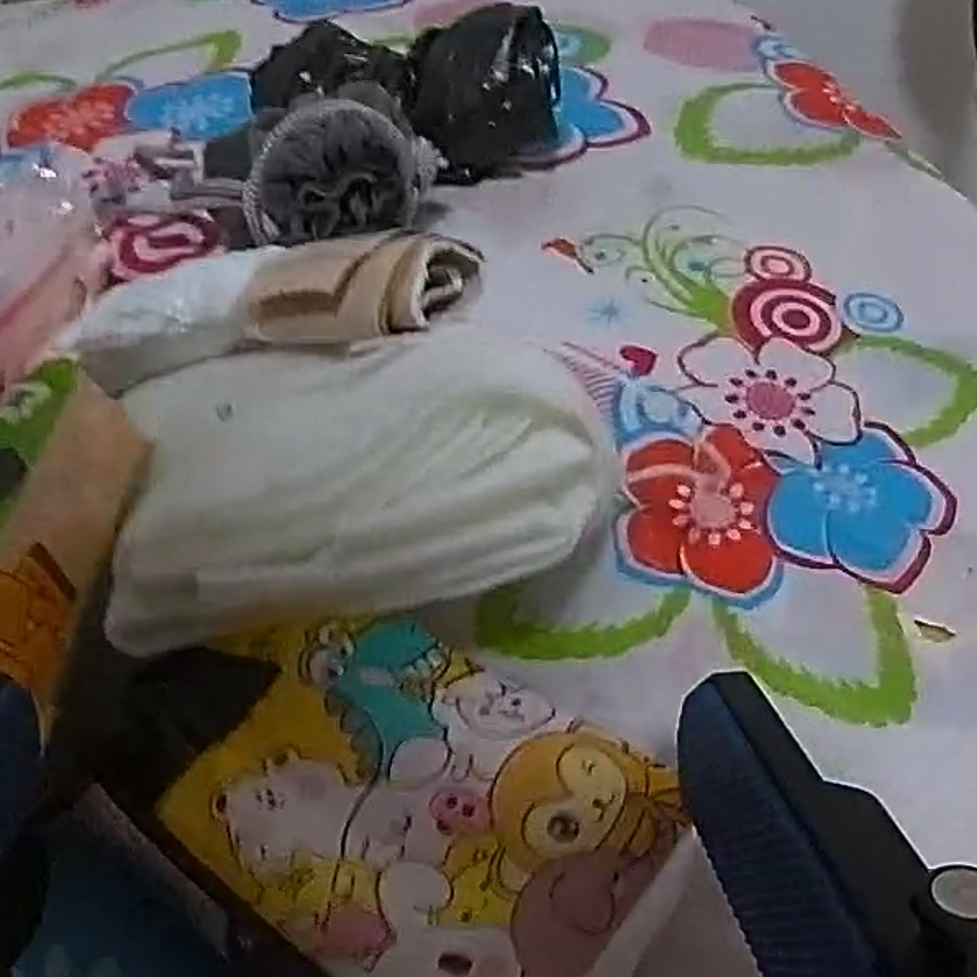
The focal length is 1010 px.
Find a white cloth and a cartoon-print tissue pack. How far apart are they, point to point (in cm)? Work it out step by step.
White cloth: pixel (441, 463), depth ≈ 13.2 cm
Cartoon-print tissue pack: pixel (449, 863), depth ≈ 10.7 cm
Offset in the image plane ≈ 4.5 cm
Depth offset = 13.2 − 10.7 = 2.5 cm
Total distance = √(offset in the image plane² + depth offset²) = √(4.5² + 2.5²) = 5.1 cm
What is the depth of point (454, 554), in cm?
13.2
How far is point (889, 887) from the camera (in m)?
0.071
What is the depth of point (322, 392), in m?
0.152
